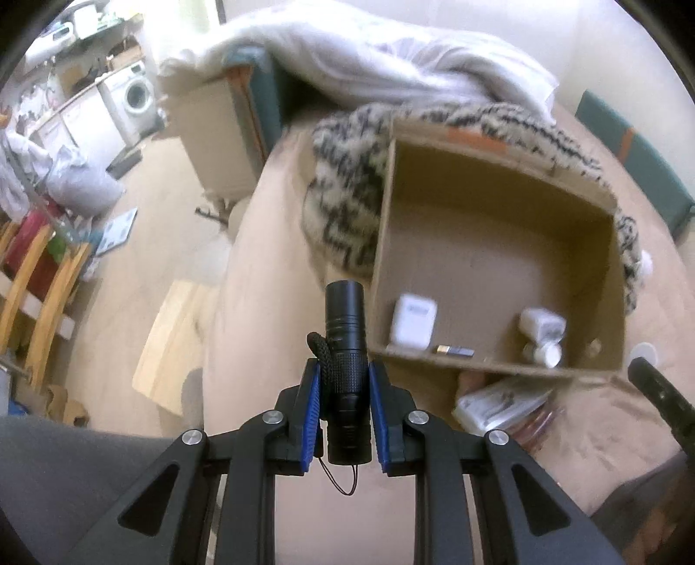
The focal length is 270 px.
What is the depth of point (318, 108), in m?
0.556
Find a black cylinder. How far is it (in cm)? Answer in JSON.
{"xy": [348, 401], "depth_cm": 10.4}
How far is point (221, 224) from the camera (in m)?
0.998
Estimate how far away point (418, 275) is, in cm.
30.0
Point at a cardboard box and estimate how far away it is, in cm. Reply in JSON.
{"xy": [486, 230], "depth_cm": 30.6}
